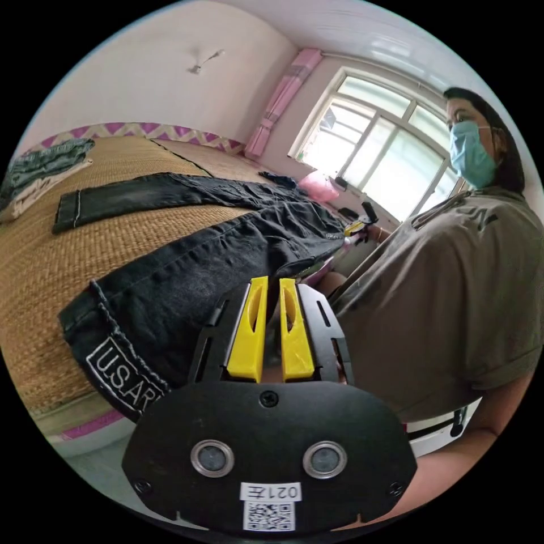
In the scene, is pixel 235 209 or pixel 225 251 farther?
pixel 235 209

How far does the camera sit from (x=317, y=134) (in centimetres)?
158.5

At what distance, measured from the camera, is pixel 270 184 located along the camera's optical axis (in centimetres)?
76.5

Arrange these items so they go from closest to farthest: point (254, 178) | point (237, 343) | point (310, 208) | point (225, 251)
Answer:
point (237, 343), point (225, 251), point (310, 208), point (254, 178)

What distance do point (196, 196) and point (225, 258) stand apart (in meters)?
0.228

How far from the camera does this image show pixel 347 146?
147.2 centimetres

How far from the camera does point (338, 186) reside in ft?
5.192

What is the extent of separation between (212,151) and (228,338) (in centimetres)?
192.2

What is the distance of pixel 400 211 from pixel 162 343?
221.0 cm

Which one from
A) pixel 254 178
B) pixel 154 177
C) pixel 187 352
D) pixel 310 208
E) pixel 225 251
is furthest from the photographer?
pixel 254 178

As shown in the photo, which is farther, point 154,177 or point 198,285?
point 154,177

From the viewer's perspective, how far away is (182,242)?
0.631ft

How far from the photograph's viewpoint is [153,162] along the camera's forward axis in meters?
0.390

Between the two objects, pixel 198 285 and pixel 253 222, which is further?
pixel 253 222

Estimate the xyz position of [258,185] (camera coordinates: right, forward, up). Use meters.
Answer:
(-0.077, 0.661, 0.414)

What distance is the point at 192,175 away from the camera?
423mm

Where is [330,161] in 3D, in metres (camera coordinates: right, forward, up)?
(0.711, 1.663, 1.464)

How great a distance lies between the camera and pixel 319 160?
172.0 centimetres

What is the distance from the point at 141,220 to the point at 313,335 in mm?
280

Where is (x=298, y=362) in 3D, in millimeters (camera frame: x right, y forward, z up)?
(10, 63, -38)

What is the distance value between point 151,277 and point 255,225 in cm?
21.9

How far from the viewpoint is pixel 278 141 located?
1.752 m

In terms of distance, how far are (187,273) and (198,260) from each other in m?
0.026
